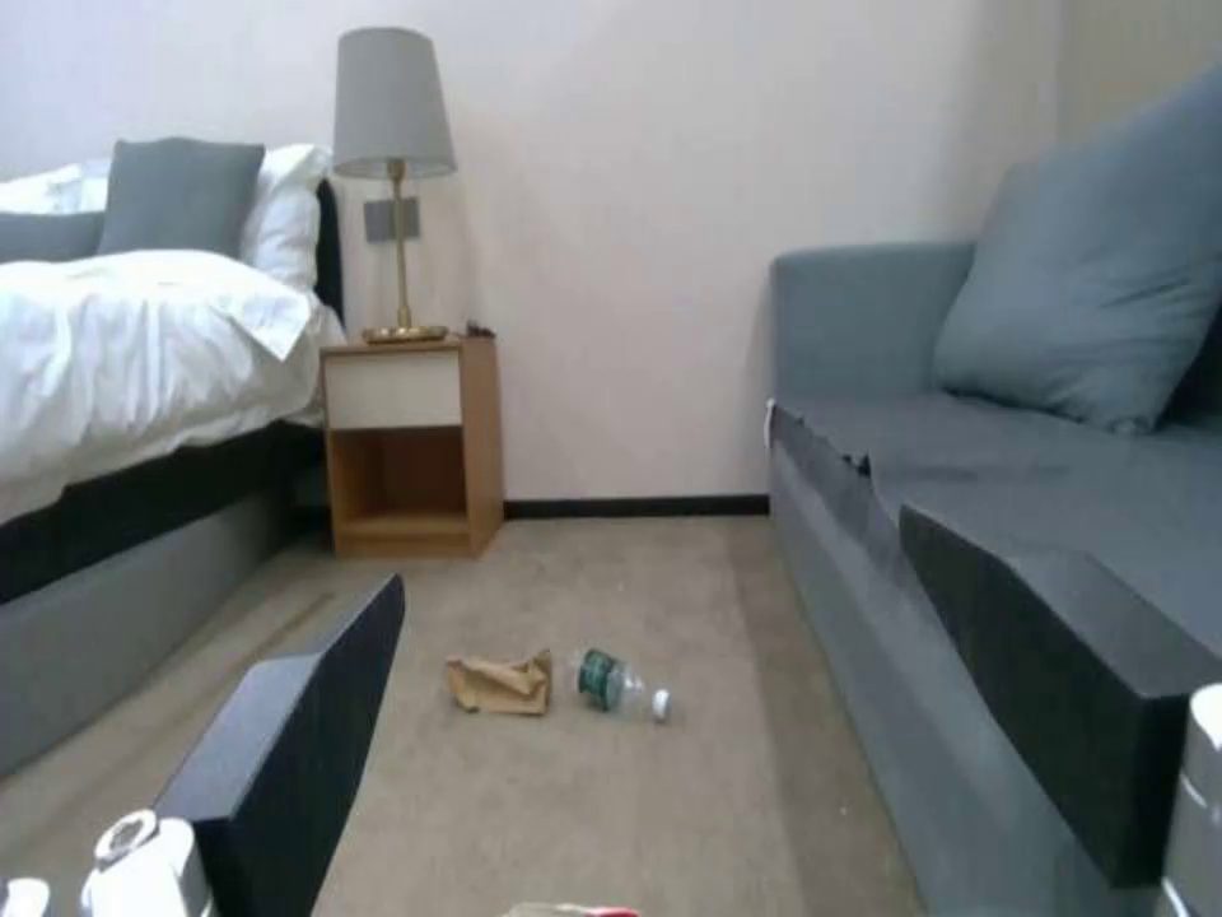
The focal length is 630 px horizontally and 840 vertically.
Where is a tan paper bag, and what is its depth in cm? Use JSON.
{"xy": [485, 685], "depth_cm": 100.2}
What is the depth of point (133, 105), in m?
1.882
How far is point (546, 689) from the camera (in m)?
0.996
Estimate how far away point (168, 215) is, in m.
1.537
